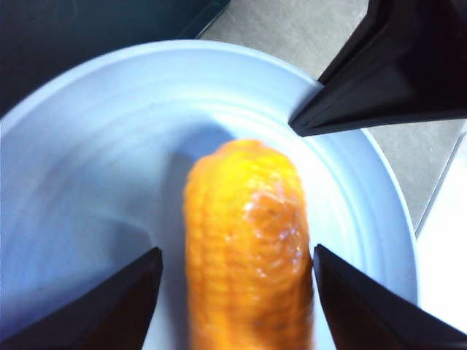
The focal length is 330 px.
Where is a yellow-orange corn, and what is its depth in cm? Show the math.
Location: (248, 241)
Edges: (186, 247), (307, 243)
Apparent span = √((307 - 186)² + (247 - 243)²) = 121 px
Actual span ≈ 4.3 cm
Depth = focal length × actual span / apparent span = 330 × 4.3 / 121 = 11.7 cm
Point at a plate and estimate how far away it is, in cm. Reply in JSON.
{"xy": [88, 146], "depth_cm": 12.3}
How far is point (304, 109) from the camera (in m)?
0.151
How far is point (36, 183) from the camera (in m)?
0.110
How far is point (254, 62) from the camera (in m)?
0.131
